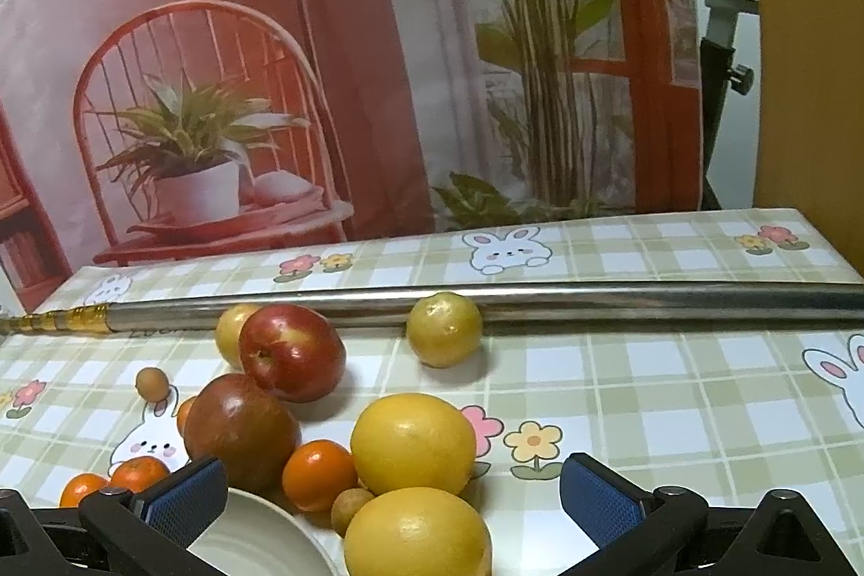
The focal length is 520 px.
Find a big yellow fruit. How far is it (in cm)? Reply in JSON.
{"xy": [411, 541], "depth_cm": 19.2}
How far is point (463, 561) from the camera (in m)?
0.187
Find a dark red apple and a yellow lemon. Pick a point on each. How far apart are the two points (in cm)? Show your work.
Dark red apple: at (289, 345), depth ≈ 31.4 cm
Yellow lemon: at (446, 320), depth ≈ 32.2 cm
Difference across the image ≈ 9.8 cm
Depth difference = 32.2 − 31.4 = 0.8 cm
Total distance = √(difference across the image² + depth difference²) = √(9.8² + 0.8²) = 9.8 cm
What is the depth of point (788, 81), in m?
0.377
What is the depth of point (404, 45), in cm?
58.3
